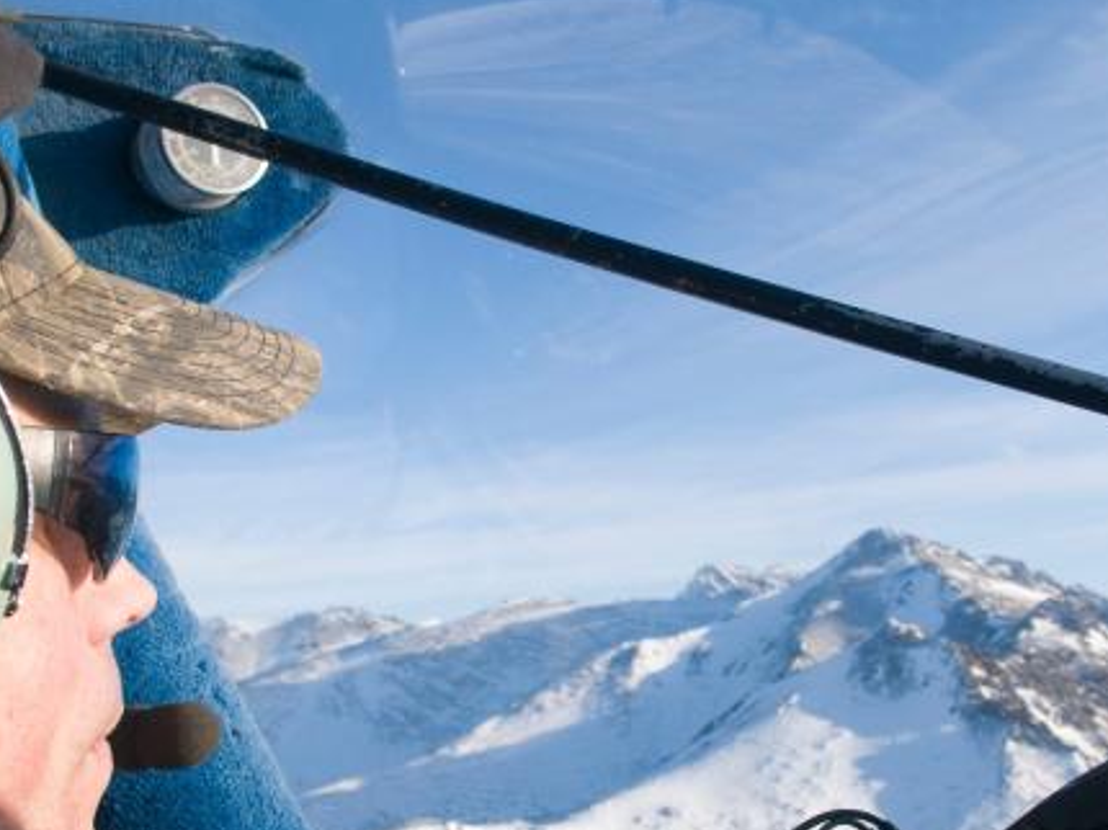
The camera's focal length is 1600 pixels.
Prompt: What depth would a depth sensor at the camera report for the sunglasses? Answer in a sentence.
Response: The scene depth at the sunglasses is 46.2 cm.

